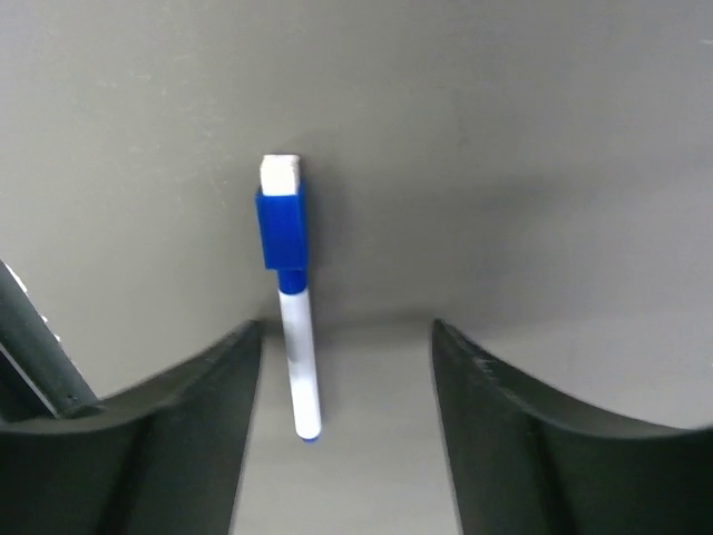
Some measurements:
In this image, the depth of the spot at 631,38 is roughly 107 millimetres.
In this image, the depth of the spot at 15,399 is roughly 167 millimetres.
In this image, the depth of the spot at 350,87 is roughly 111 millimetres.
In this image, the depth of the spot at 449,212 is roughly 130 millimetres.
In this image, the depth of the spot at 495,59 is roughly 109 millimetres.
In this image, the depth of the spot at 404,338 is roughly 153 millimetres.
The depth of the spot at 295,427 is 176 millimetres.
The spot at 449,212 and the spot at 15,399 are 177 millimetres apart.
